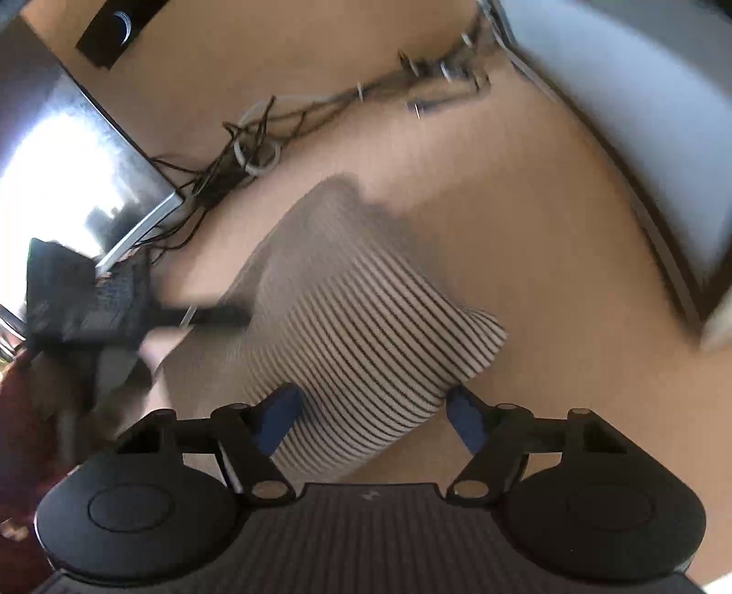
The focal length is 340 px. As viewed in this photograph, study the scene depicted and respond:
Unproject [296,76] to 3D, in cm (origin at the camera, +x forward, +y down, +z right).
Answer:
(35.5, -30.3, -9.9)

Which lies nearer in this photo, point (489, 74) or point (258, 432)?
point (258, 432)

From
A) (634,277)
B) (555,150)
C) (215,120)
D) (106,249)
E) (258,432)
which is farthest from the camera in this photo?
(215,120)

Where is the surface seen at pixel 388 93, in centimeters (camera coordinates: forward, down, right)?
(36.2, -27.1, 1.9)

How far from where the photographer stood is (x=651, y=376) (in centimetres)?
13.1

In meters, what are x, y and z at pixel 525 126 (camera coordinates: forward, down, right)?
(0.241, -0.159, 0.131)

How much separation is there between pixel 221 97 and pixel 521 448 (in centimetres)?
50.0

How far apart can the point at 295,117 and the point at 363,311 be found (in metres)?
0.381

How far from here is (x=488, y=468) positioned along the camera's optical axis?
0.063 metres

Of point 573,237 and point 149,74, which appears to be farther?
point 149,74

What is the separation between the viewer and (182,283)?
1.305 ft

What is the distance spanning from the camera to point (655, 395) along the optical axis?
4.97 inches

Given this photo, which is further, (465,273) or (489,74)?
(489,74)

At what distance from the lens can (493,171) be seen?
0.774ft

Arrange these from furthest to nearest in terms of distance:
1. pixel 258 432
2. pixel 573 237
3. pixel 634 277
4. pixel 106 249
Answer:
pixel 106 249 → pixel 573 237 → pixel 634 277 → pixel 258 432

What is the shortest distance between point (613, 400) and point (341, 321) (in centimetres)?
14.1

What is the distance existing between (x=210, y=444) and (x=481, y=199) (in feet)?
0.747

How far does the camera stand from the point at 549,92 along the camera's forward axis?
9.36 inches

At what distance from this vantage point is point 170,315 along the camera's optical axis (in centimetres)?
17.8

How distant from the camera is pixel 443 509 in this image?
5.1 cm

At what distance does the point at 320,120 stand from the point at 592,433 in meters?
0.452

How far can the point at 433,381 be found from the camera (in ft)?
0.408

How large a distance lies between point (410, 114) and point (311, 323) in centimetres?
29.2
